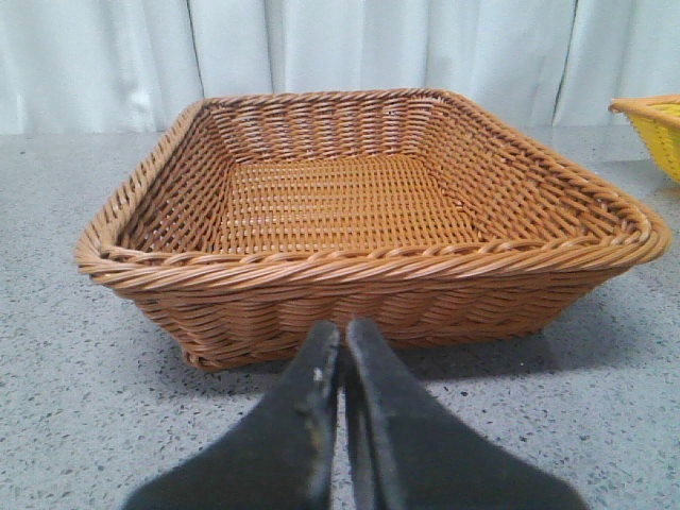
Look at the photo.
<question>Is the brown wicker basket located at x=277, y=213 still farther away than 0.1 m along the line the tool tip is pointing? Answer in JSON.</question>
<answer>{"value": true}</answer>
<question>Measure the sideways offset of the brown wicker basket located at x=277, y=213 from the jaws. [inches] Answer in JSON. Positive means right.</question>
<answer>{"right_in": -1.6}</answer>
